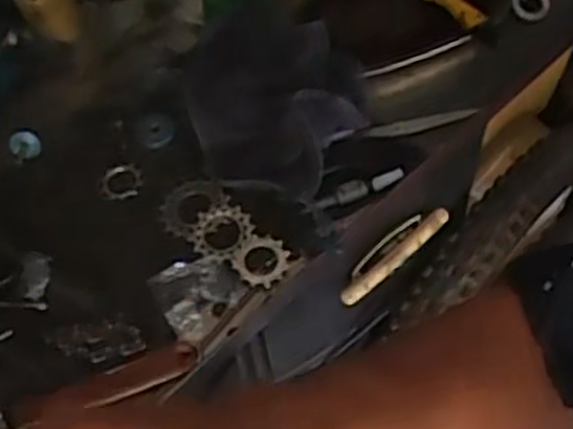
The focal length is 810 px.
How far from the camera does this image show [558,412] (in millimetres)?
439

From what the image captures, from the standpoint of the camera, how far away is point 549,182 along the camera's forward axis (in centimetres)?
97.9

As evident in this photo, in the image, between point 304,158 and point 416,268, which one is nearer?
point 304,158

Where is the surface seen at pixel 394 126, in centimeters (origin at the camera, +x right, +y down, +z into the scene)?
(9.6, -7.8, 73.3)

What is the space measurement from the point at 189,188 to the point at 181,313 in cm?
12.6

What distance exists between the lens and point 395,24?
82.5 centimetres

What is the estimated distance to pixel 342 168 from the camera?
0.712 meters

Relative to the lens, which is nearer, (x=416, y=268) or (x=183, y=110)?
(x=183, y=110)

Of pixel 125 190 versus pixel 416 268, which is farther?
pixel 416 268

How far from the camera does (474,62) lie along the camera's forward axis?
795 mm

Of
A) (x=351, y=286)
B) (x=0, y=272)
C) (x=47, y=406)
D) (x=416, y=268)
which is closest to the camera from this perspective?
(x=47, y=406)

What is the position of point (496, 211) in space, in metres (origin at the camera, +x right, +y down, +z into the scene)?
(0.227, -0.002, 0.890)

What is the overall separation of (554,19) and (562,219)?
21.8 cm

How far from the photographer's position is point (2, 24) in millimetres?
781

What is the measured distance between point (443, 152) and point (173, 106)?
0.245m

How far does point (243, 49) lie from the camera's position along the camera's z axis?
2.329 ft

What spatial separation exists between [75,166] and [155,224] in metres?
0.110

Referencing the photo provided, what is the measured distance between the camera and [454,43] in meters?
0.774

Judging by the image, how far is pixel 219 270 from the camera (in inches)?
26.10

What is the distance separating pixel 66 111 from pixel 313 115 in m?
0.236

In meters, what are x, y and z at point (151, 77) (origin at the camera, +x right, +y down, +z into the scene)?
(-0.128, -0.128, 0.768)

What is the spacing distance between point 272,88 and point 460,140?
0.172 m

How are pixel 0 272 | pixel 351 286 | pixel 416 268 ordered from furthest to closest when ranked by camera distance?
pixel 416 268 → pixel 351 286 → pixel 0 272
